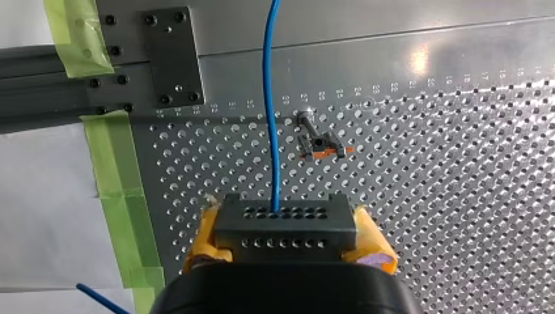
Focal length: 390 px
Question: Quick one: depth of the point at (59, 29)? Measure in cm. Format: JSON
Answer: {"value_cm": 40.3}

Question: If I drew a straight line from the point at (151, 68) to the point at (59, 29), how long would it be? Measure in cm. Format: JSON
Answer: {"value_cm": 9.6}

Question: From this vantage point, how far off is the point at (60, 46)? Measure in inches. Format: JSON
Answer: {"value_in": 16.0}

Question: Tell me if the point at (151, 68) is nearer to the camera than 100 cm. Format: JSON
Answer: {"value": true}

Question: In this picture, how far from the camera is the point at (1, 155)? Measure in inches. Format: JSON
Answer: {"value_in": 17.4}

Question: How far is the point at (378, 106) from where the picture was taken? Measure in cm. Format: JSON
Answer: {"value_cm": 44.1}

